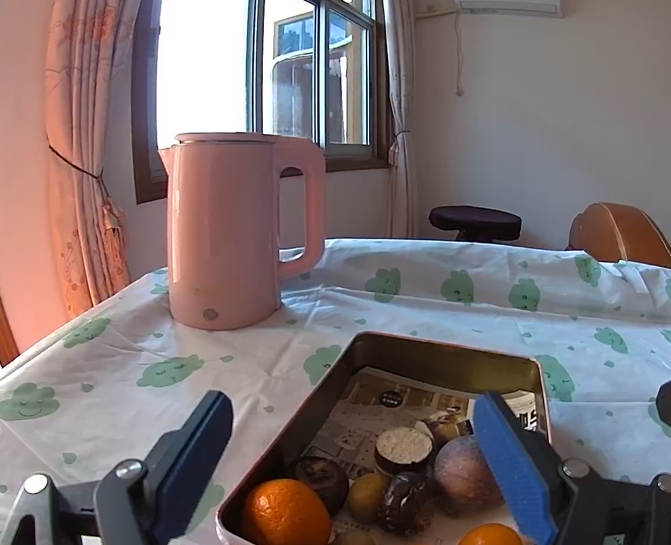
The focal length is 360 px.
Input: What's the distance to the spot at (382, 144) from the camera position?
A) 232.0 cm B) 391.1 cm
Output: A
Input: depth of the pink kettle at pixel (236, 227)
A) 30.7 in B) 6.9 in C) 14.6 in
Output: C
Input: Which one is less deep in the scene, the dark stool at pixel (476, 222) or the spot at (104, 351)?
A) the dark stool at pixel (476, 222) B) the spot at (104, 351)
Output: B
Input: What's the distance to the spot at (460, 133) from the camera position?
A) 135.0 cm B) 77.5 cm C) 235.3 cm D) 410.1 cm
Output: C
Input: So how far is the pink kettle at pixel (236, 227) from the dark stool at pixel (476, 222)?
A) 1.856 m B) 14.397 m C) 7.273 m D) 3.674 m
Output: A
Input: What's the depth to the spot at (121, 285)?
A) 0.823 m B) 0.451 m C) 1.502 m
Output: A
